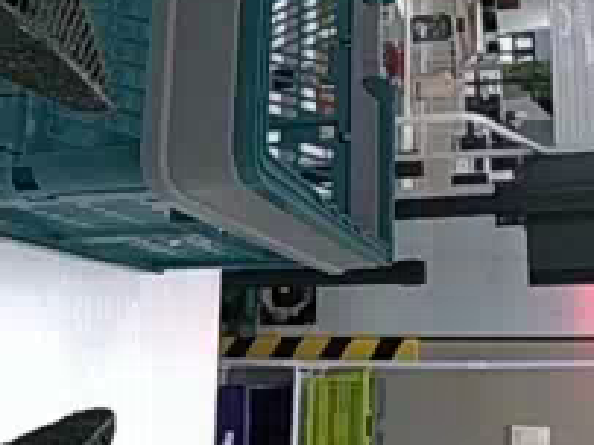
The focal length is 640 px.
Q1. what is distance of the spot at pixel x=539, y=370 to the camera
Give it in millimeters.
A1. approx. 2034 mm

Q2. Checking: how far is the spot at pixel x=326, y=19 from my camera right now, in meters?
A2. approx. 0.633 m

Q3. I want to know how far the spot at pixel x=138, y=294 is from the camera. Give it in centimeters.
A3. approx. 63.1 cm

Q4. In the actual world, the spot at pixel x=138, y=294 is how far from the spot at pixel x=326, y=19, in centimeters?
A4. approx. 32.4 cm

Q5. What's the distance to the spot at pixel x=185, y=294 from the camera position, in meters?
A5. approx. 0.713 m

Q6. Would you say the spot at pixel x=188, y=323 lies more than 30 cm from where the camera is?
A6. yes

